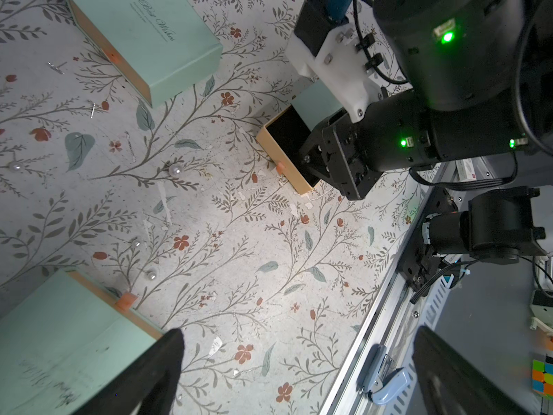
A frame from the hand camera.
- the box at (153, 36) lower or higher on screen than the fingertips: higher
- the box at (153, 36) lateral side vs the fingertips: left
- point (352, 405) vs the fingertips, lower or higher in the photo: lower
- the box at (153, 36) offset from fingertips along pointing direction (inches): 7.6
